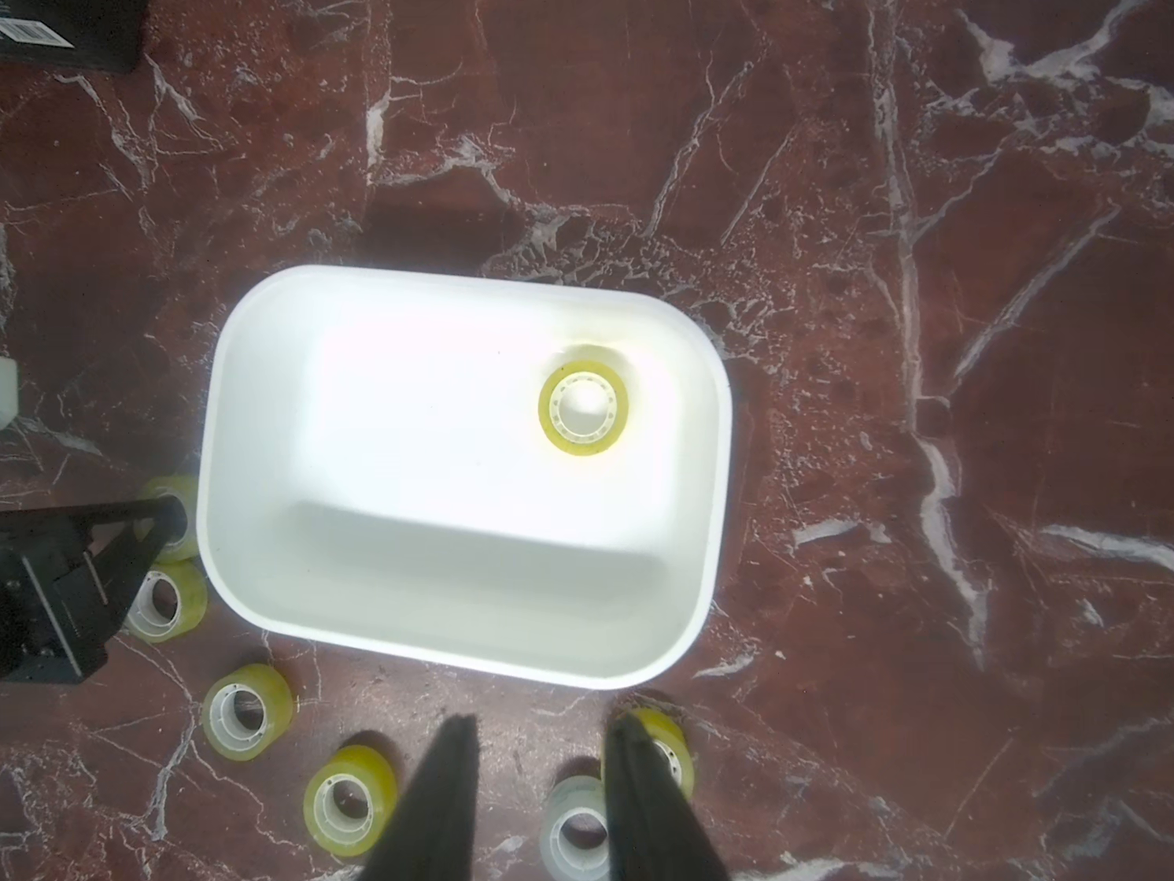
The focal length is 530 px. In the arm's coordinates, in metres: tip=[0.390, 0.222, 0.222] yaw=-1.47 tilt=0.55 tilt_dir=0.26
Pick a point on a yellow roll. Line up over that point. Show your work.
Yellow roll: at (348, 835)
Spot straight below the gripper: (577, 570)
Offset right in the image ≈ -0.128 m
Offset up in the image ≈ -0.139 m
Image right, in the arm's axes = (cos(yaw), sin(yaw)) = (cos(-1.47), sin(-1.47)) = (0.101, -0.995)
Image up, in the arm's axes = (-sin(yaw), cos(yaw)) = (0.995, 0.101)
Move = offset right × image right + offset up × image up = -0.128 × (0.101, -0.995) + (-0.139) × (0.995, 0.101) = (-0.151, 0.113) m
Target = tip + move = (0.390, 0.222) + (-0.151, 0.113) = (0.239, 0.335) m
Distance to move = √((-0.151)² + 0.113²) = 0.189 m
Lined up to begin with (within 0.02 m)? 0.189 ≥ 0.02, so no
